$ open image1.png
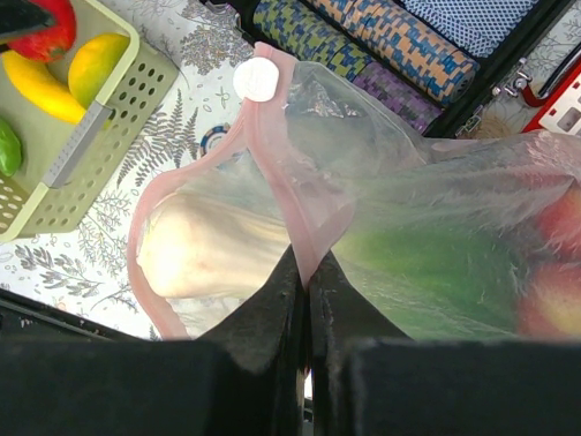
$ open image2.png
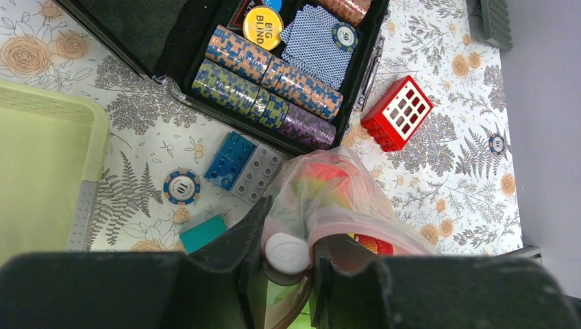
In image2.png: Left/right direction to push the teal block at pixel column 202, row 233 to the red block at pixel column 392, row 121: right.
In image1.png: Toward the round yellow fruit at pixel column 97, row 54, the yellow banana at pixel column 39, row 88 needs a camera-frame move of 3 inches to the right, 1 inch up and 2 inches back.
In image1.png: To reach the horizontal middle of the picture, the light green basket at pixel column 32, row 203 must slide right.
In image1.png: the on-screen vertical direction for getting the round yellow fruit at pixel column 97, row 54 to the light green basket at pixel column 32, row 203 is down
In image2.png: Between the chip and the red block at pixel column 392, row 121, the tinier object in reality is the chip.
